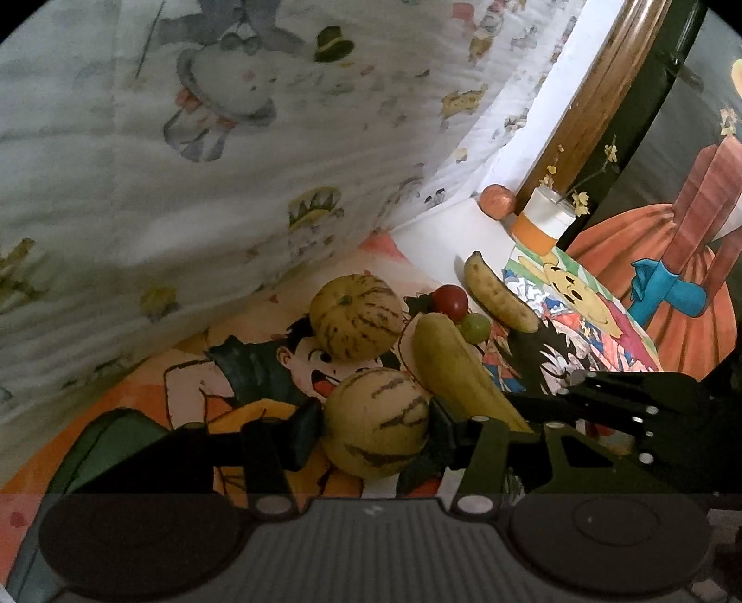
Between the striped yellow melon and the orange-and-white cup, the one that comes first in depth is the striped yellow melon.
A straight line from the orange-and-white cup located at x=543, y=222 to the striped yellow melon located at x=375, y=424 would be 0.482 m long.
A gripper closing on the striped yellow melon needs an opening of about 0.043 m.
